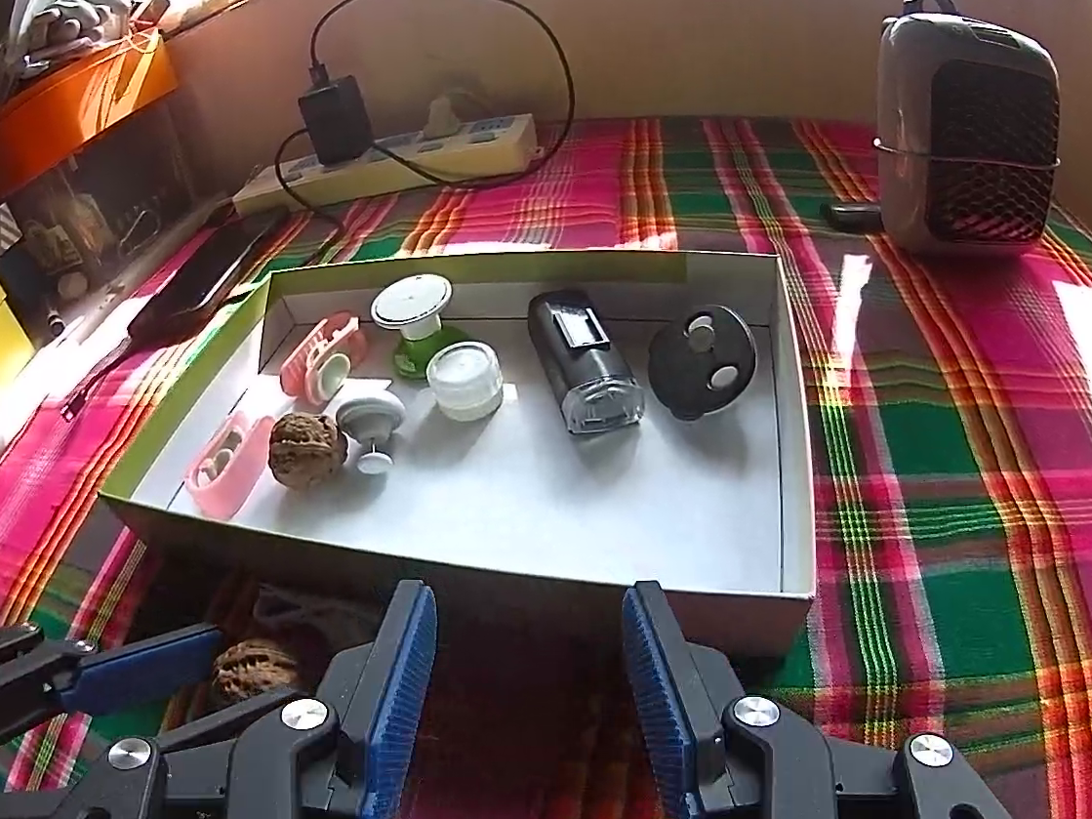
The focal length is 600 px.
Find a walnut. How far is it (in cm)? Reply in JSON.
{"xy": [307, 451], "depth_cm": 20.0}
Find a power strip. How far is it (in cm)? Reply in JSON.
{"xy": [486, 147], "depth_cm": 38.9}
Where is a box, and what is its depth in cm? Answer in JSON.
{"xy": [524, 522], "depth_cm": 19.2}
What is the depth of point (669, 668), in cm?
8.8
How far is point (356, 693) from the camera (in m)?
0.083
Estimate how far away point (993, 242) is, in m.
0.233
